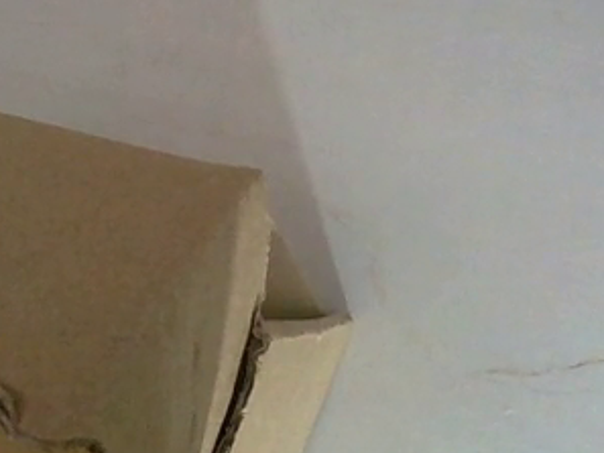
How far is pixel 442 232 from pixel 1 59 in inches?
6.12

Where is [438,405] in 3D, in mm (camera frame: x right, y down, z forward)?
(39, 52, 241)

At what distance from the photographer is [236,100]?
25.0 centimetres

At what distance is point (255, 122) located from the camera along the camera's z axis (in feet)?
0.82

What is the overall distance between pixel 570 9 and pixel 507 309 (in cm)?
8.5

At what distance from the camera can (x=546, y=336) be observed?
23.7 cm

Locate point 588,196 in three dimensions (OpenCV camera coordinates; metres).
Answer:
(0.078, -0.008, 0.236)

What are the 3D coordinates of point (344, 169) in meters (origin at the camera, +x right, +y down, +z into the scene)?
(0.012, -0.017, 0.245)

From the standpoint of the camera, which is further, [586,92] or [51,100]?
[51,100]

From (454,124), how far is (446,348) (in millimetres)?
65

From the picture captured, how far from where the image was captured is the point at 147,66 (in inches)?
10.01

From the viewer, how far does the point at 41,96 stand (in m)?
0.26

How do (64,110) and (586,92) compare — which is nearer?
(586,92)

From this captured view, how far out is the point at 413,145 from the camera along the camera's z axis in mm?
242

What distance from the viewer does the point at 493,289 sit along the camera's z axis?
23.9cm

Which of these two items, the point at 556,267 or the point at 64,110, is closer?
the point at 556,267

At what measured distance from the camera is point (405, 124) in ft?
0.80

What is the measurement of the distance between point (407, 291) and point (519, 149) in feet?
0.17

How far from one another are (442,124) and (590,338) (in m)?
0.07

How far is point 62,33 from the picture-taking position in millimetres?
259

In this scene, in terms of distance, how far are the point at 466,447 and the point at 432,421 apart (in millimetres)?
12
